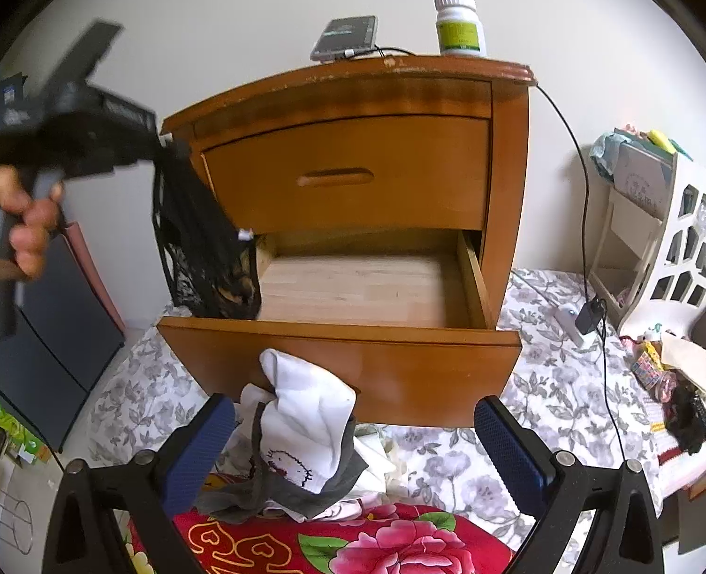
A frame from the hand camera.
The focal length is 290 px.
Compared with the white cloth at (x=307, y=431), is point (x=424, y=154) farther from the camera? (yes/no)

Yes

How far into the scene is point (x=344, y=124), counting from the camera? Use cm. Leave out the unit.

30.4

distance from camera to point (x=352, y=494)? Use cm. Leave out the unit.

24.7

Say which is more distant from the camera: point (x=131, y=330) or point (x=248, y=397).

point (x=131, y=330)

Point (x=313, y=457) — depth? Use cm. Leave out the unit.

21.1

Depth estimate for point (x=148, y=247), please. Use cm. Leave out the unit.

101.7

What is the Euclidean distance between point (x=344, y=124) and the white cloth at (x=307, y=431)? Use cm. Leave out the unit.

32.9

